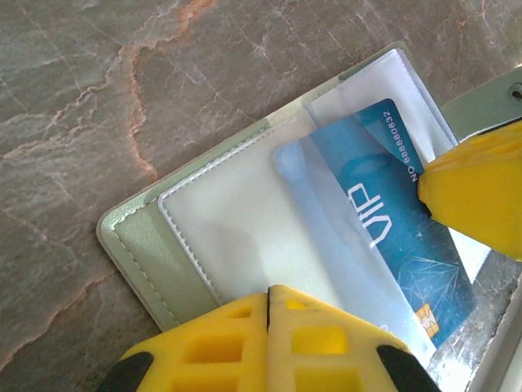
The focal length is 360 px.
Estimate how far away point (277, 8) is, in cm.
13.6
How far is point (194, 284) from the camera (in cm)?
9.1
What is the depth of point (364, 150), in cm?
12.0
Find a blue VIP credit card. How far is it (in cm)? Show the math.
Position in the image: (367, 151)
Opposite edges: (343, 118), (444, 340)
Apparent size = sqrt((444 - 343)^2 + (340 - 118)^2) = 244 px
Real size ≈ 8.5 cm
Depth = focal length * real size / apparent size = 360 * 8.5 / 244 = 12.5 cm
